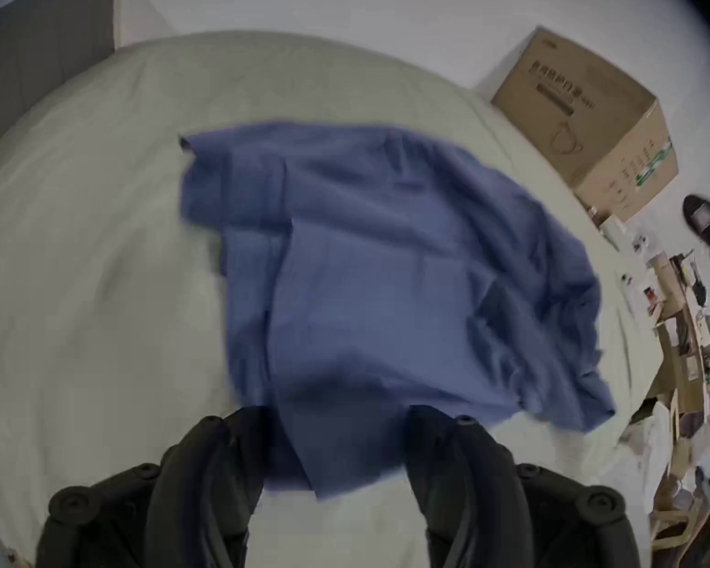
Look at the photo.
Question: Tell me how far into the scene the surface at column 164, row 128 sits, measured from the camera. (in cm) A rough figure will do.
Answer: approx. 17 centimetres

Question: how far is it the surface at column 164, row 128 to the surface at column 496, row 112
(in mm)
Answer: approx. 1038 millimetres

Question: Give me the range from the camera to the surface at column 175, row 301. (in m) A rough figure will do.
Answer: approx. 0.11 metres

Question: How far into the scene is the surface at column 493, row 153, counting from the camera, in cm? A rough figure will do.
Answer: approx. 38 centimetres

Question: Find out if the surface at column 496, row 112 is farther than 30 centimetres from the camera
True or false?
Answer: true

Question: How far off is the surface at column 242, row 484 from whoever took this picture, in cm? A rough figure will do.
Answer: approx. 7 centimetres

